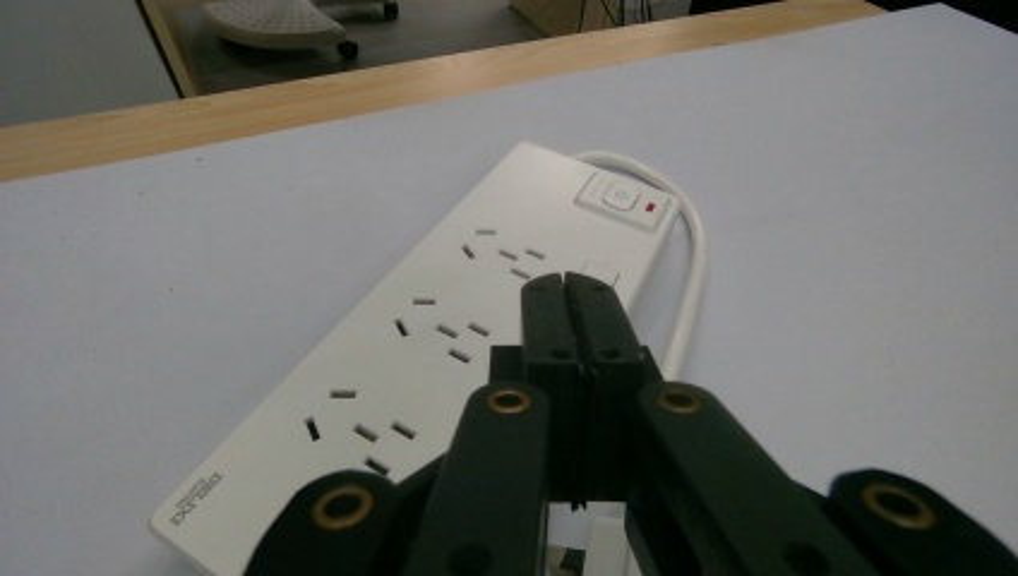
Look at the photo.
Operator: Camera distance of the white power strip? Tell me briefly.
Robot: Its depth is about 0.165 metres.
